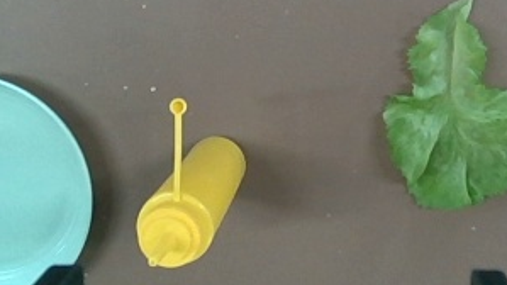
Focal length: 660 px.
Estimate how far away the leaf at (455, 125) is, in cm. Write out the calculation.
Actual size ≈ 13.9 cm
Opposite edges: (415, 43), (490, 196)
Apparent size = √((490 - 415)² + (196 - 43)²) = 170 px
Distance from the camera = focal length × actual size / apparent size = 660 × 13.9 / 170 = 54.0 cm
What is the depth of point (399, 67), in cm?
52.8
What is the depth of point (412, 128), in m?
0.52
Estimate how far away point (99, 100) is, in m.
0.54
